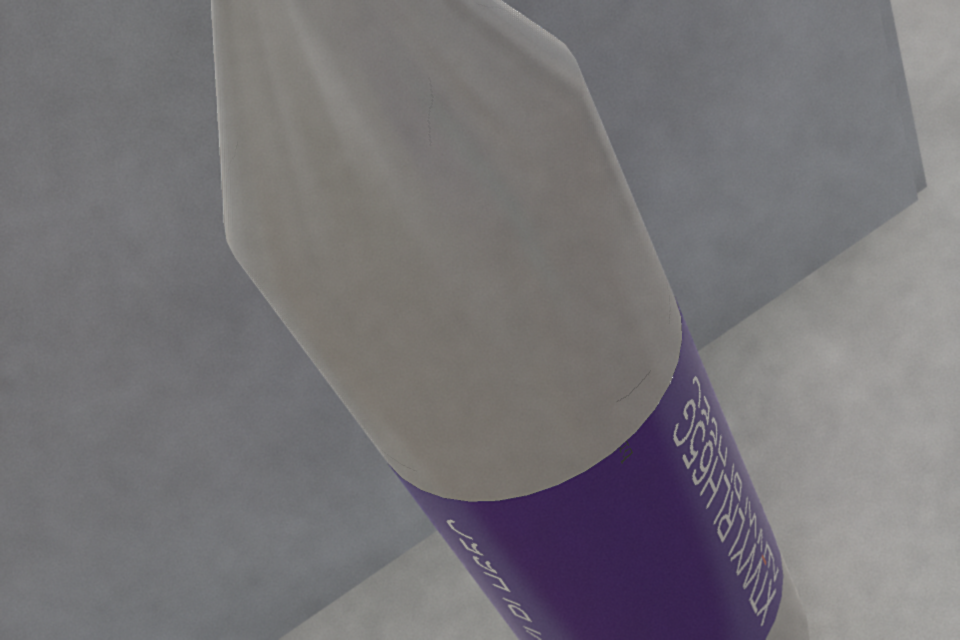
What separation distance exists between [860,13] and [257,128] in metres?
0.294

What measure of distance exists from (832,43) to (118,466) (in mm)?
304

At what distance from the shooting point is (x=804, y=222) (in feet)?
1.629

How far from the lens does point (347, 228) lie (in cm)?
23.7

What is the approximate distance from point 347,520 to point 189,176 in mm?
165

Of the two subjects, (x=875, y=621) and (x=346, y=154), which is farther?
(x=875, y=621)

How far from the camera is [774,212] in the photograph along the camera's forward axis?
486mm

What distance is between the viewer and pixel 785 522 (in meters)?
0.437

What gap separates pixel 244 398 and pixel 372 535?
3.69 inches

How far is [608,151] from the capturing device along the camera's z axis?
0.880ft

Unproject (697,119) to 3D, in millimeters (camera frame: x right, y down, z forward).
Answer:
(81, -74, 445)

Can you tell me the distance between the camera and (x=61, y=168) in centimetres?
35.5

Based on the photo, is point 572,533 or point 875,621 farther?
point 875,621

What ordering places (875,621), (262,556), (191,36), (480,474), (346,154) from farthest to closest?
(262,556) → (875,621) → (191,36) → (480,474) → (346,154)

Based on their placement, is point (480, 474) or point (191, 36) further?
point (191, 36)

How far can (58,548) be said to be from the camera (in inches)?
16.70

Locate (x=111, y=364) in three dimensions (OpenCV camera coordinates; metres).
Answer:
(-0.121, 0.015, 0.395)

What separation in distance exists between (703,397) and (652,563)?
0.046 metres

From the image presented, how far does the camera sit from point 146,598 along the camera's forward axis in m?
0.453

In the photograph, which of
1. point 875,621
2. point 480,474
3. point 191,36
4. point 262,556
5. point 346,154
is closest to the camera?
point 346,154

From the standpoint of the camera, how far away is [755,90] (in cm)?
45.0

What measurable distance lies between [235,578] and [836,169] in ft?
0.951

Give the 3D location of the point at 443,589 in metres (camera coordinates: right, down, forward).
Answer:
(-0.014, 0.107, 0.478)
